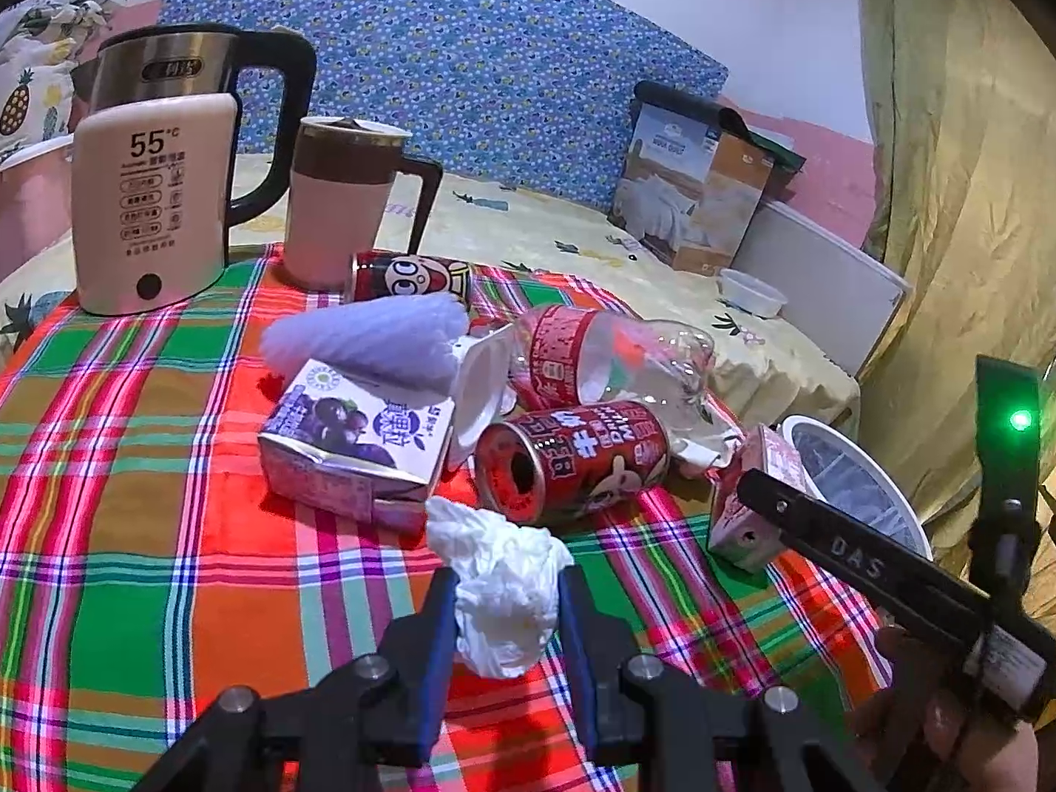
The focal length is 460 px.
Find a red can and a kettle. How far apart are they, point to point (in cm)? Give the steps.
Red can: at (567, 463), depth: about 17.9 cm
Kettle: at (156, 209), depth: about 20.2 cm
Gap across the image: about 31.1 cm
Depth gap = 20.2 - 17.9 = 2.3 cm
Total distance = sqrt(gap across the image^2 + depth gap^2) = sqrt(31.1^2 + 2.3^2) = 31.2 cm
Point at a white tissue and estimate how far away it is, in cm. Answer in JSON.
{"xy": [505, 600], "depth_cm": 10.8}
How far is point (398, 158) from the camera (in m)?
0.279
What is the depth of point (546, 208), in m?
1.239
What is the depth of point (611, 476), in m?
0.194
